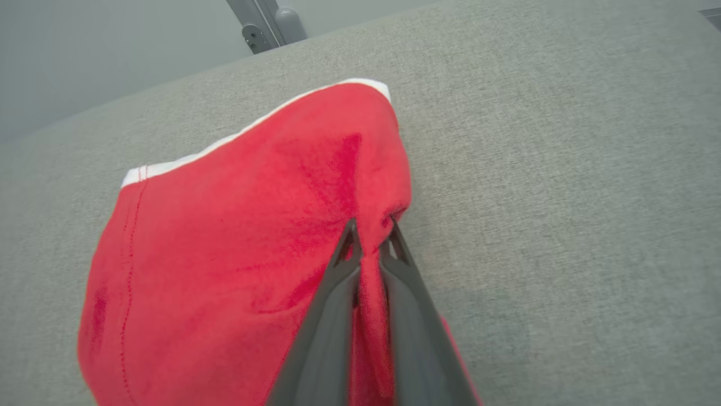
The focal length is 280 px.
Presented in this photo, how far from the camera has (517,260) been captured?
0.473ft

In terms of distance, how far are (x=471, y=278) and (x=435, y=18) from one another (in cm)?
21.5

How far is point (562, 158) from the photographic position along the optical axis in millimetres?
163

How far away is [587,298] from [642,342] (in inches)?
1.13

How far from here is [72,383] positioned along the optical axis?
0.504 ft

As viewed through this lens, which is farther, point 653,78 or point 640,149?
point 653,78

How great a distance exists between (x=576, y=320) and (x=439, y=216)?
0.081 metres

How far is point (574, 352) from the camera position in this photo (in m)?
0.126

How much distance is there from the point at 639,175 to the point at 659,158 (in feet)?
0.064

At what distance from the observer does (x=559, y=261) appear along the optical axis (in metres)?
0.141

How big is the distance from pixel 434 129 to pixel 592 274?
0.386ft

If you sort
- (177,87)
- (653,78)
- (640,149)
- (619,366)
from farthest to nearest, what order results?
(177,87) → (653,78) → (640,149) → (619,366)

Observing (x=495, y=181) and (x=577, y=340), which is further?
(x=495, y=181)

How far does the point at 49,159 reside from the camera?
24.1cm

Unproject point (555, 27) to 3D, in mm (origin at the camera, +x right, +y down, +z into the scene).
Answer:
(151, -135, 208)

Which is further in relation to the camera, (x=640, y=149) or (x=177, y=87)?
(x=177, y=87)

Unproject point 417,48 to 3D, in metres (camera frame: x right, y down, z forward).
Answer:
(0.046, -0.122, 0.218)

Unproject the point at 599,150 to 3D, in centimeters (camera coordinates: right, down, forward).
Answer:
(14.3, -3.1, 16.2)

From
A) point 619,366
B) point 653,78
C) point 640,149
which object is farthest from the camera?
point 653,78

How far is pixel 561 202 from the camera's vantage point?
0.153 m

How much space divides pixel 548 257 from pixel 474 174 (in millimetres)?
59

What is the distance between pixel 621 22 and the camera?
0.204 metres

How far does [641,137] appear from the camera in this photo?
0.530 ft
